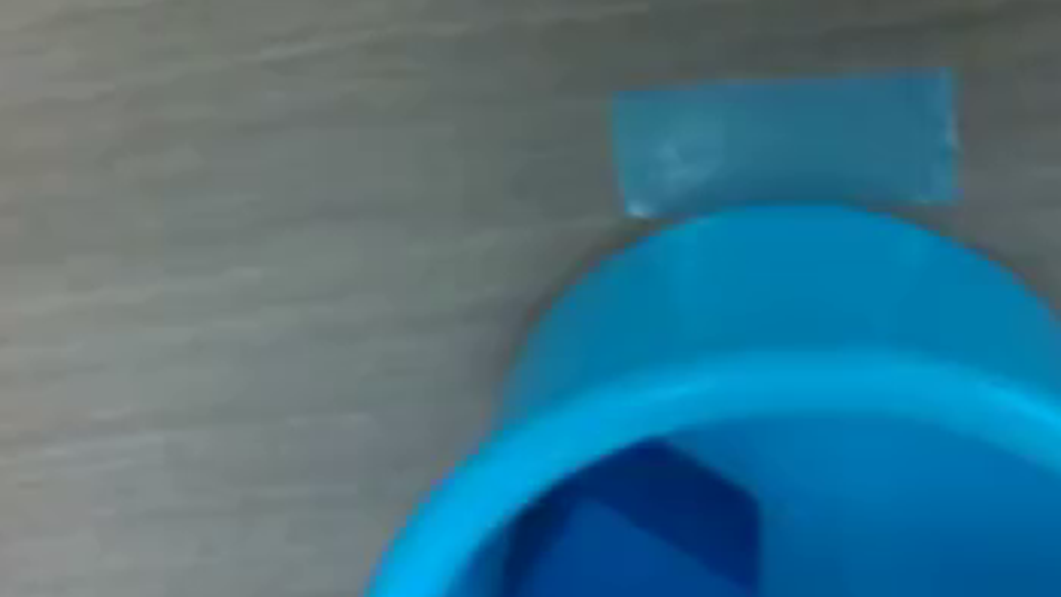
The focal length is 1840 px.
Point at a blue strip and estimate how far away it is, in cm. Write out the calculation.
Pixel: (823, 140)
Opposite edges: (617, 154), (956, 135)
Size in the image = √((956 - 617)² + (154 - 135)²) = 340 px
Actual size ≈ 4.4 cm
Distance from the camera = focal length · actual size / size in the image = 1840 · 4.4 / 340 = 23.8 cm
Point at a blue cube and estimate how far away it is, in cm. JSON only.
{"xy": [632, 565], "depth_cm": 23.3}
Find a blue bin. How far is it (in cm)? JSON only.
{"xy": [977, 537], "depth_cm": 25.1}
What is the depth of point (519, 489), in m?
0.183
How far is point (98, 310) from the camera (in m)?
0.265
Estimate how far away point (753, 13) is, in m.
0.238
